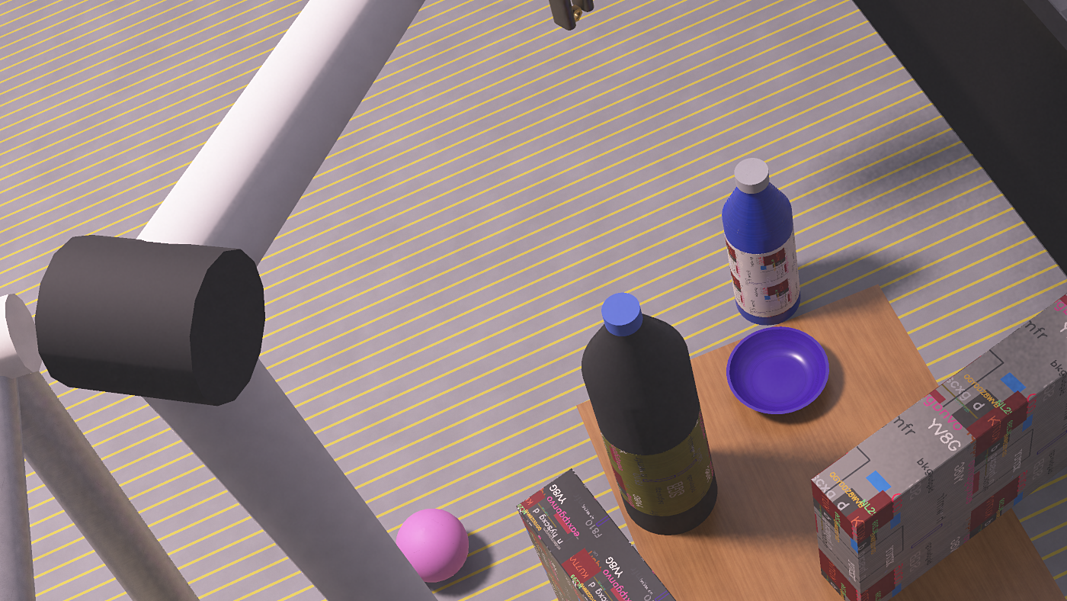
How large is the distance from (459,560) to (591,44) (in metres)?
0.653

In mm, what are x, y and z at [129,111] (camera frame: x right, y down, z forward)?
(-478, -223, 1897)

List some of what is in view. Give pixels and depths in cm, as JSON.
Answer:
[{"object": "bowl", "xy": [777, 370], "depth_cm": 153.0}]

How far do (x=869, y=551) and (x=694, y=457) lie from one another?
0.172 meters

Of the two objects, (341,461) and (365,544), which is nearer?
(365,544)

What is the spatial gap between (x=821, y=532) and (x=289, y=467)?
608 millimetres

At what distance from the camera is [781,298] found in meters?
1.530

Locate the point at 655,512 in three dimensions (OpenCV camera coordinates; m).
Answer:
(0.108, 0.188, 1.424)

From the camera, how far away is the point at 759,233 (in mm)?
1444

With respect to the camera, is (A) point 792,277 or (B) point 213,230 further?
(A) point 792,277

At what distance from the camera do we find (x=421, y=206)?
5.679ft

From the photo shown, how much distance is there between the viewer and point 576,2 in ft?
4.518

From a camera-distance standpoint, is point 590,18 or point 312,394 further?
point 590,18

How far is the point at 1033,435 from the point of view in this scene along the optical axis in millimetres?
1321

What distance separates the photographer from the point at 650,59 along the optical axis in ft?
5.853

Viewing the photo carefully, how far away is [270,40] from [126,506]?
2.713ft

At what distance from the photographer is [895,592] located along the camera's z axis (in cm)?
138.3

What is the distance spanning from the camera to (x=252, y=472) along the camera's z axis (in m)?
0.841
